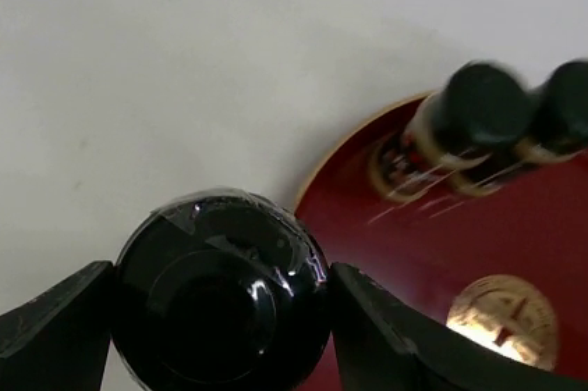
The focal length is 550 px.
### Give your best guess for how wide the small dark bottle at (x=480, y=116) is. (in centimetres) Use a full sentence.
The width of the small dark bottle at (x=480, y=116) is 3.9cm.

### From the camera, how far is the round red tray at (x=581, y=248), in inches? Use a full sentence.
The depth of the round red tray at (x=581, y=248) is 13.5in.

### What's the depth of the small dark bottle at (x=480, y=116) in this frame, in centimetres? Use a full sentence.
The z-distance from the camera to the small dark bottle at (x=480, y=116) is 23.3cm.

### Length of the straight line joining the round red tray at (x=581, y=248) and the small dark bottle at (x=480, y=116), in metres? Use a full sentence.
The estimated distance from the small dark bottle at (x=480, y=116) to the round red tray at (x=581, y=248) is 0.171m.

